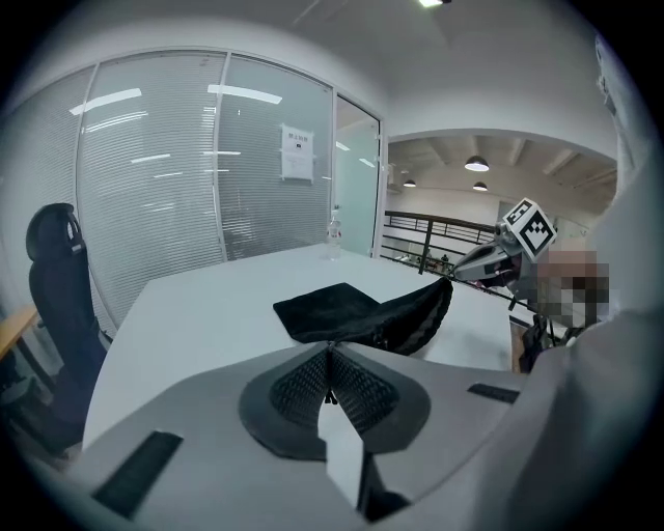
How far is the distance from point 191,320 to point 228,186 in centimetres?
104.0

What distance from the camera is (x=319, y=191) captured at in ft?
4.83

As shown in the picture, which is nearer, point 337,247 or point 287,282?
point 287,282

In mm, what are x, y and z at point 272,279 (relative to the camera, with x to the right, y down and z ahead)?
(-202, 52, 535)

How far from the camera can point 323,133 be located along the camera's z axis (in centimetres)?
128.1

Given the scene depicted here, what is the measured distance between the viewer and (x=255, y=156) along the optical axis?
99.6 centimetres

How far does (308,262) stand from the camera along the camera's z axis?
0.70m

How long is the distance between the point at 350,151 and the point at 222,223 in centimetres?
166.8

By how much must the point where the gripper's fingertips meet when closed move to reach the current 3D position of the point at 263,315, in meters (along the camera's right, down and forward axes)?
(-0.167, 0.069, 0.240)

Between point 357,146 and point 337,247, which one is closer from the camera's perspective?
point 337,247

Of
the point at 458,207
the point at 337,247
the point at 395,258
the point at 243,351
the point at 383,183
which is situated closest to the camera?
the point at 243,351

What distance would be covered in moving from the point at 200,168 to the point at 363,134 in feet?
6.48

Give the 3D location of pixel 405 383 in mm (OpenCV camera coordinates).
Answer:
(30, 48, 50)

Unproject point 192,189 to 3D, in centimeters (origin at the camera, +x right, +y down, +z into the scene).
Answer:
(-92.5, -51.3, 79.5)

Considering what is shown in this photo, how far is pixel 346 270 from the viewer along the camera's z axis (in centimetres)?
63.0

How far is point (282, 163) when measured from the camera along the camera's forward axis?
45.29 inches

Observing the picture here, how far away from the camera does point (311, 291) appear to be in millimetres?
457

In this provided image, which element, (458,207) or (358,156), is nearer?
(358,156)

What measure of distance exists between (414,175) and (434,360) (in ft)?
19.28

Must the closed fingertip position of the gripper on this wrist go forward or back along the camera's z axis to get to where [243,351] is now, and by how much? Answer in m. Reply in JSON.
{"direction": "forward", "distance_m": 0.140}

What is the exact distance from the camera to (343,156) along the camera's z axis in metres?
1.66

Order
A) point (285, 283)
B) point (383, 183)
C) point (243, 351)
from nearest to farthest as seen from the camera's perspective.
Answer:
point (243, 351) → point (285, 283) → point (383, 183)

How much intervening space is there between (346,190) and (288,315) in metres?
1.87

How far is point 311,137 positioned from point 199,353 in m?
1.70

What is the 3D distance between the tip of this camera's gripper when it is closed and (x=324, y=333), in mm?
198

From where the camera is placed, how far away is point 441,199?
4452 millimetres

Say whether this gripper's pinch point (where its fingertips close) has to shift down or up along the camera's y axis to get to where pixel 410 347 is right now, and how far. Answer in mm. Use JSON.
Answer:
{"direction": "down", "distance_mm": 99}
